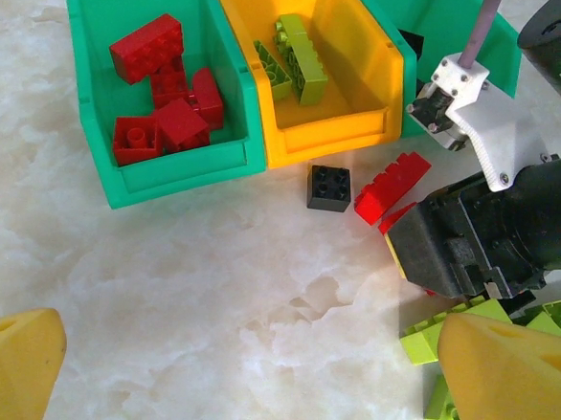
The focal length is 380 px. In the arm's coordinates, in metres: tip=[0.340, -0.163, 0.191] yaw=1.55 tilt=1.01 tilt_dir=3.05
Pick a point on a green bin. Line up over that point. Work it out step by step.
Green bin: at (93, 86)
Going straight down, the gripper lands at: (219, 387)
Offset right in the picture ≈ -0.101 m
Offset up in the picture ≈ 0.181 m
Picture right, in the arm's axes = (cos(yaw), sin(yaw)) = (cos(1.55), sin(1.55)) = (0.021, 1.000)
Picture up, in the arm's axes = (-sin(yaw), cos(yaw)) = (-1.000, 0.021)
Move = offset right * picture right + offset up * picture up = -0.101 * (0.021, 1.000) + 0.181 * (-1.000, 0.021) = (-0.183, -0.097) m
Goal = tip + move = (0.340, -0.163) + (-0.183, -0.097) = (0.157, -0.260) m
Length of the move = sqrt((-0.183)^2 + (-0.097)^2) = 0.207 m
Lined up before the move (within 0.02 m)? 0.207 >= 0.02, so no
